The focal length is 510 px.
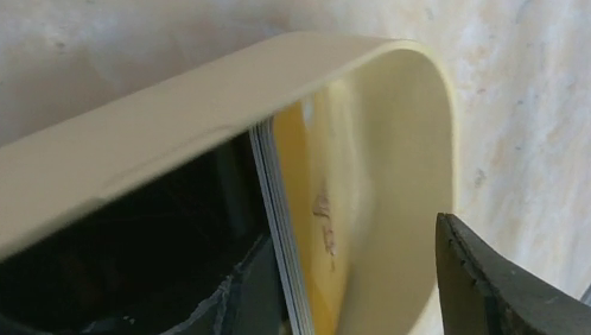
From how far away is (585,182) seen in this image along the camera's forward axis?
19.53 inches

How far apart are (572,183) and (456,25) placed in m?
0.309

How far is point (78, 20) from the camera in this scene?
0.373 feet

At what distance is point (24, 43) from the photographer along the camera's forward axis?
108 mm

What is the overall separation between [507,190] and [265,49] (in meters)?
0.250

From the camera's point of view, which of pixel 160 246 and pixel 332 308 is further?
pixel 332 308

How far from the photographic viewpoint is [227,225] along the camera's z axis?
135 millimetres

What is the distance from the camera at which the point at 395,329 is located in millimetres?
167

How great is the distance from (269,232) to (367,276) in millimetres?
65

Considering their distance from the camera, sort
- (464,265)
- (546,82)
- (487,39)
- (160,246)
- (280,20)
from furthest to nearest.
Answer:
1. (546,82)
2. (487,39)
3. (280,20)
4. (160,246)
5. (464,265)

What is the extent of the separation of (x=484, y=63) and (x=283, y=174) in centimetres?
17.1

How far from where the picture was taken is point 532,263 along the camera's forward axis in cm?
41.7

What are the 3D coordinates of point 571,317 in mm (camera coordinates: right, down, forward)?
(41, 22, 71)

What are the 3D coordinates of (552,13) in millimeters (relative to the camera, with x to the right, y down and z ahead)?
(168, -101, 315)

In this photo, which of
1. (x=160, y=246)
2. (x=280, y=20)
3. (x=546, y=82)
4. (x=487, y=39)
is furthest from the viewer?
(x=546, y=82)

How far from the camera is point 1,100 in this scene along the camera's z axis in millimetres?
108

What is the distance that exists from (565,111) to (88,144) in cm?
38.6

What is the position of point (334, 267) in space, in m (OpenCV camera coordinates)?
(0.013, 0.032, 0.164)

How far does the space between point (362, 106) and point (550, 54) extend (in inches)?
9.03

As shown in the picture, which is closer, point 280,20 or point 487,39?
point 280,20

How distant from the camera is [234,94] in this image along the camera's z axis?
0.106 meters

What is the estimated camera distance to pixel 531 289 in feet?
0.283

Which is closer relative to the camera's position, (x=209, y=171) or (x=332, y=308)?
(x=209, y=171)
